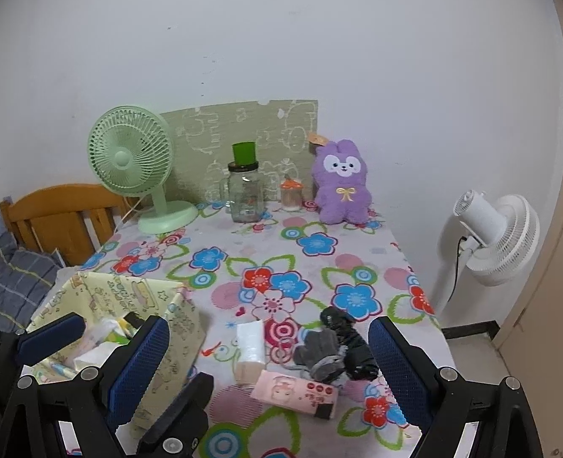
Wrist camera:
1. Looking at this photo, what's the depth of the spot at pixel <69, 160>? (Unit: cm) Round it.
around 68cm
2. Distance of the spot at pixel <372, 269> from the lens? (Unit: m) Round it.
around 0.45m
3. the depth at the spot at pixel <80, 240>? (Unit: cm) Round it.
around 80cm
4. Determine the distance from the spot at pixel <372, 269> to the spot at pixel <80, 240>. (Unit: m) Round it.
around 1.02m
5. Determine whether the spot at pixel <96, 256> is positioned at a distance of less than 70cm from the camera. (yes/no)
yes
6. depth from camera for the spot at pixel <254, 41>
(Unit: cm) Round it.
around 54cm
